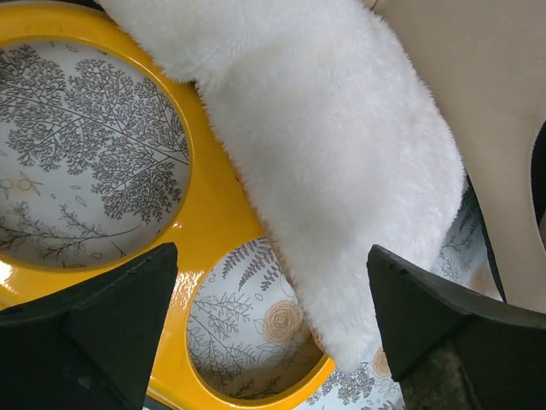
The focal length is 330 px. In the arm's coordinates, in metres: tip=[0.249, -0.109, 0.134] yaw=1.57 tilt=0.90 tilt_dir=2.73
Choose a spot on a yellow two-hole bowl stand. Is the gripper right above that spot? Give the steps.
Yellow two-hole bowl stand: at (213, 222)
Going straight down, the gripper lands at: (216, 229)
Error right in the image ≈ -0.002 m
Error up in the image ≈ 0.005 m
Image right, in the arm's axes = (cos(yaw), sin(yaw)) = (cos(1.57), sin(1.57)) = (0.001, 1.000)
Image up, in the arm's axes = (-sin(yaw), cos(yaw)) = (-1.000, 0.001)
Move = error right · image right + error up · image up = -0.002 · (0.001, 1.000) + 0.005 · (-1.000, 0.001) = (-0.005, -0.002) m
Goal = tip + move = (0.249, -0.109) + (-0.005, -0.002) = (0.244, -0.111) m
Distance to move = √((-0.005)² + (-0.002)²) = 0.005 m
Lined up (within 0.02 m)? 0.005 < 0.02, so yes
